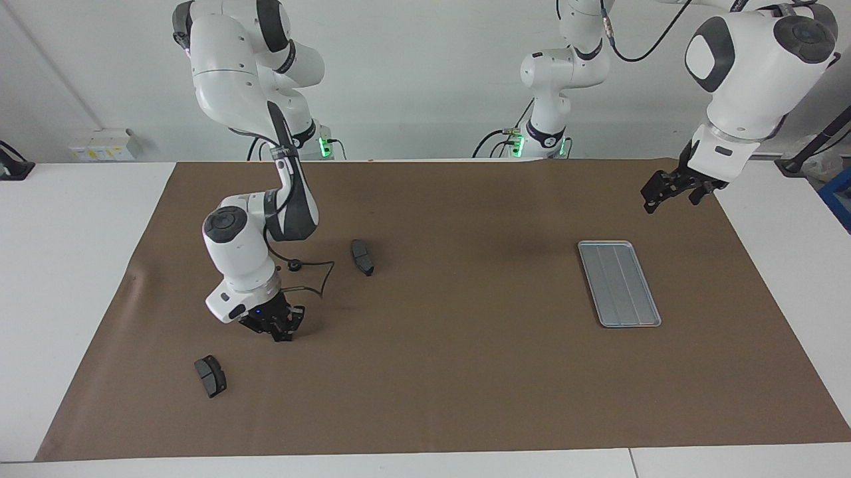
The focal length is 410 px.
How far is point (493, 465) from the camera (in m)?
0.771
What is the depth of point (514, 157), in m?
1.420
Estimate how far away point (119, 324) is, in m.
0.917
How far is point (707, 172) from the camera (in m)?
0.581
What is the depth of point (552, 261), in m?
1.043
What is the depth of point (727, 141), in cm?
57.7
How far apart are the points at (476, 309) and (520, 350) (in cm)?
13.5
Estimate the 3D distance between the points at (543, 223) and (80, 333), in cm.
113.2
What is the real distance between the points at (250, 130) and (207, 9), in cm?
20.2
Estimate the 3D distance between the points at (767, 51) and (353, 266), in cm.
84.7
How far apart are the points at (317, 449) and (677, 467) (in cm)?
68.6
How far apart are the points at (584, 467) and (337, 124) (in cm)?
164.5
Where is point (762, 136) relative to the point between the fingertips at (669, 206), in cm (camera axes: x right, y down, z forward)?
0.7, -8.0, -20.4
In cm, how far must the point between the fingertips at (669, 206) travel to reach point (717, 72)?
27.6
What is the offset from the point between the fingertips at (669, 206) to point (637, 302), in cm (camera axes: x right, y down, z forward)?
4.6, 21.3, 20.1
